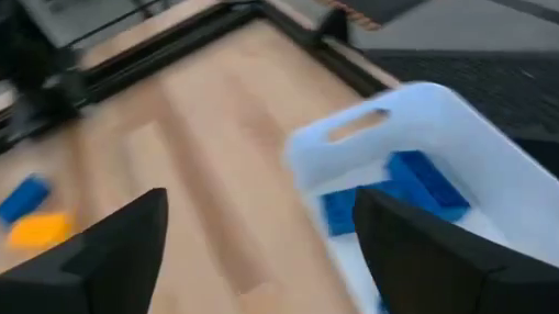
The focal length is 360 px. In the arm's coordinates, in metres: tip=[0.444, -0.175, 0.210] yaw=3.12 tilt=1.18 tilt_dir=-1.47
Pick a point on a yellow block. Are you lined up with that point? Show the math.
Yellow block: at (41, 230)
Spot straight below the gripper: below the image
Error right in the image ≈ -0.276 m
Error up in the image ≈ 0.144 m
Image right, in the arm's axes = (cos(yaw), sin(yaw)) = (cos(3.12), sin(3.12)) = (-1.000, 0.022)
Image up, in the arm's axes = (-sin(yaw), cos(yaw)) = (-0.022, -1.000)
Move = error right * image right + error up * image up = -0.276 * (-1.000, 0.022) + 0.144 * (-0.022, -1.000) = (0.273, -0.150) m
New position = tip + move = (0.444, -0.175) + (0.273, -0.150) = (0.717, -0.325) m
Distance to move = sqrt(0.273^2 + (-0.150)^2) = 0.311 m
Lined up (within 0.02 m)? 0.311 >= 0.02, so no
